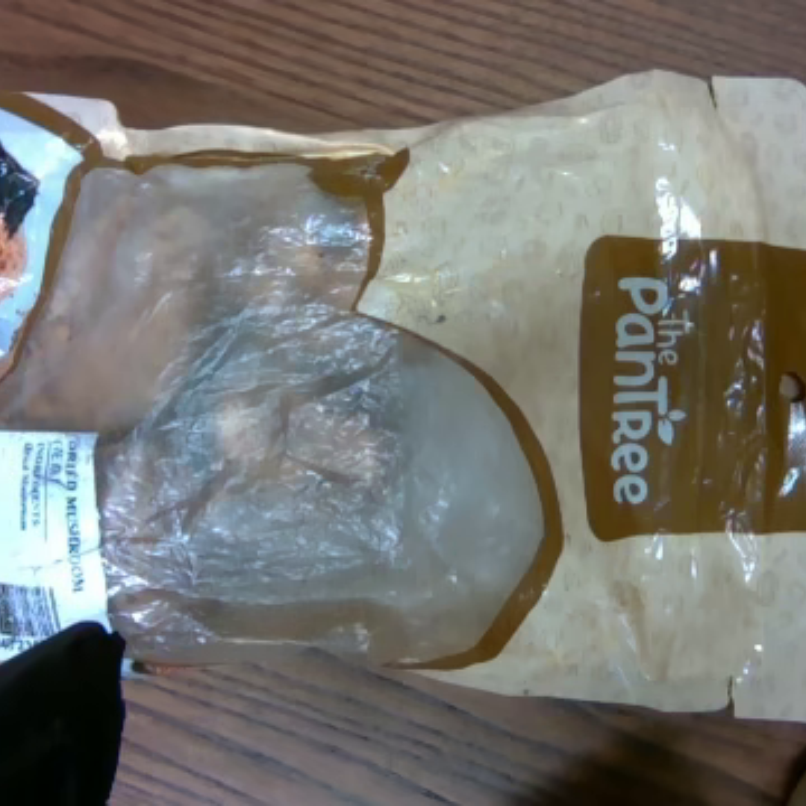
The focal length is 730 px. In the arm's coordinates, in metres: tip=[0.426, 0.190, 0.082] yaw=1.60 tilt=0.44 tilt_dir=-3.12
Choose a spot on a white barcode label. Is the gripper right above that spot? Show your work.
White barcode label: at (30, 560)
Where the gripper would land: (503, 562)
Error right in the picture ≈ -0.099 m
Error up in the picture ≈ 0.002 m
Picture right, in the arm's axes = (cos(yaw), sin(yaw)) = (cos(1.60), sin(1.60)) = (-0.029, 1.000)
Picture up, in the arm's axes = (-sin(yaw), cos(yaw)) = (-1.000, -0.029)
Move = error right · picture right + error up · picture up = -0.099 · (-0.029, 1.000) + 0.002 · (-1.000, -0.029) = (0.001, -0.099) m
Target = tip + move = (0.426, 0.190) + (0.001, -0.099) = (0.427, 0.091) m
Length of the move = √(0.001² + (-0.099)²) = 0.099 m
Lined up (within 0.02 m)? 0.099 ≥ 0.02, so no
